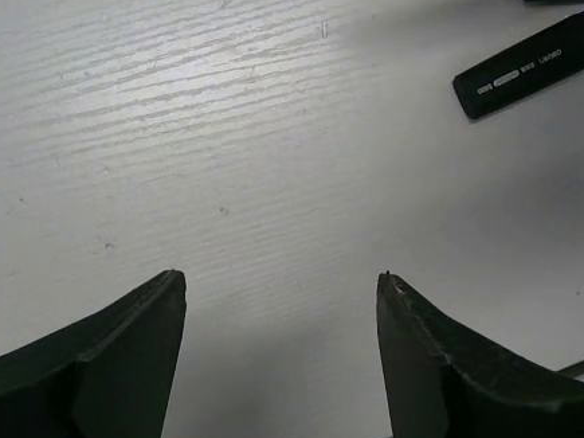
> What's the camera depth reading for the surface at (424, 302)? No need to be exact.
About 0.12 meters
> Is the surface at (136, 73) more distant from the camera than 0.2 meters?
Yes
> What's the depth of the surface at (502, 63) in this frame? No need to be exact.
About 0.26 meters
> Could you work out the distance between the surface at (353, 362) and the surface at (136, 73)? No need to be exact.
About 0.17 meters
